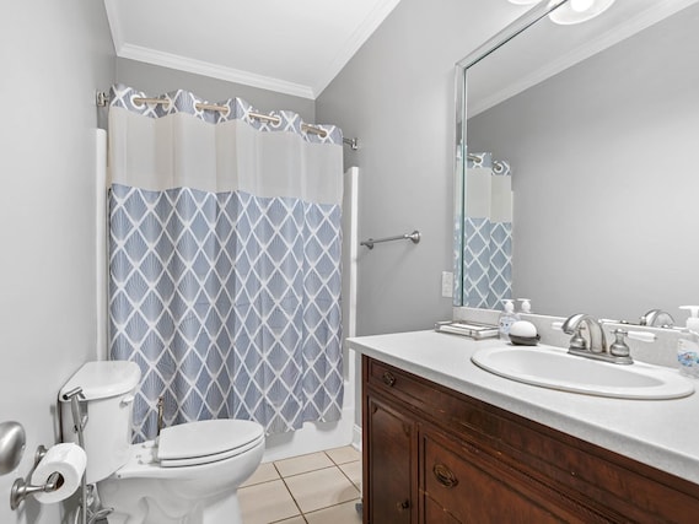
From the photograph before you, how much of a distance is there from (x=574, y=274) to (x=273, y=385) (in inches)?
64.3

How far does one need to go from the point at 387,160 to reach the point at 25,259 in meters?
1.65

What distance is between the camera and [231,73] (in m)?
2.57

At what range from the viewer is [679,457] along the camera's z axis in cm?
52

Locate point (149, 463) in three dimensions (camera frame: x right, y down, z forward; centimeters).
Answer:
(-75, 75, 131)

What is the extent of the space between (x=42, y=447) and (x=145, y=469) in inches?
19.6

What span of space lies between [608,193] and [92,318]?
2.06 m

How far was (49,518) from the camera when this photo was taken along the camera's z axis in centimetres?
103

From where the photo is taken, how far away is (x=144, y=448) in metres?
1.42

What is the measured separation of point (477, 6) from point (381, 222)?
3.51ft

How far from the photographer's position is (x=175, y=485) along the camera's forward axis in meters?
1.29

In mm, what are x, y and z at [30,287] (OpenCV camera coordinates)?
(-808, 65, 878)

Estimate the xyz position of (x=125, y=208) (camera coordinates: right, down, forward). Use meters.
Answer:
(-1.13, -0.27, 1.78)

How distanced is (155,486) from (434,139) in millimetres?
1843

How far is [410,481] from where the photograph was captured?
108 centimetres

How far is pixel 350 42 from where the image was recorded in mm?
2254

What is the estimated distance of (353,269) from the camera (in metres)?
2.34

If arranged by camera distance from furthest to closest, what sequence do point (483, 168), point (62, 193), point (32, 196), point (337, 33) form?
point (337, 33)
point (483, 168)
point (62, 193)
point (32, 196)

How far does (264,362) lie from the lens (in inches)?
81.4

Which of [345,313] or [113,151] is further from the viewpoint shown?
[345,313]

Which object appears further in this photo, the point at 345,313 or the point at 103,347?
the point at 345,313

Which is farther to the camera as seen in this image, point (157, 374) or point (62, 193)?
point (157, 374)

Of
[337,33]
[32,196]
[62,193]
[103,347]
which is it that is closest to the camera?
[32,196]
